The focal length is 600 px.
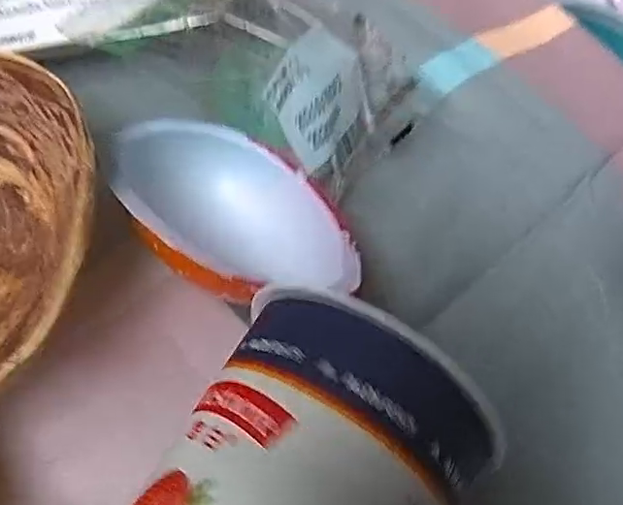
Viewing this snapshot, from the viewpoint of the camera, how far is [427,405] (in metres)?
0.092

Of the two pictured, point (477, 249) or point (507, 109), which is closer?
point (477, 249)

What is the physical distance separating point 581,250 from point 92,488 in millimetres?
166

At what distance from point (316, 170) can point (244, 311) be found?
42 millimetres

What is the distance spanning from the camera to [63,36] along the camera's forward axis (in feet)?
0.560

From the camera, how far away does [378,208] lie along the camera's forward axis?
0.177m

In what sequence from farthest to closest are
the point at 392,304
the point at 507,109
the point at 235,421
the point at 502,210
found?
the point at 507,109
the point at 502,210
the point at 392,304
the point at 235,421

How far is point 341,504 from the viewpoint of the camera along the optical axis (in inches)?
3.30

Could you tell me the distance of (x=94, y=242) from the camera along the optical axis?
15.4 centimetres

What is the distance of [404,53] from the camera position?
22.1 cm

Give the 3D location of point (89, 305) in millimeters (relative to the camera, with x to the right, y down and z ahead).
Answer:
(-56, 12, 144)

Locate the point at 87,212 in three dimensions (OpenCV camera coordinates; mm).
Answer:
(-44, -9, 114)

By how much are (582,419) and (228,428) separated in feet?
0.374

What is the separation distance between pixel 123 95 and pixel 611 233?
6.77 inches

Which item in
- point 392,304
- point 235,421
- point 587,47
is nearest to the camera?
point 235,421

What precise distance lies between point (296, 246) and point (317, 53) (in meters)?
0.055

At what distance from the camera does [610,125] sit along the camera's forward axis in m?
0.232

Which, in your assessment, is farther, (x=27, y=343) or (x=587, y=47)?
(x=587, y=47)

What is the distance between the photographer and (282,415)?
0.295 ft

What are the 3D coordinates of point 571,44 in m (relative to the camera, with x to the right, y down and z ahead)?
(0.127, -0.107, 0.261)

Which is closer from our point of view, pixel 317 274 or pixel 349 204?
pixel 317 274

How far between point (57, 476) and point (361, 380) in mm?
77

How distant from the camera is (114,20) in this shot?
0.158 meters
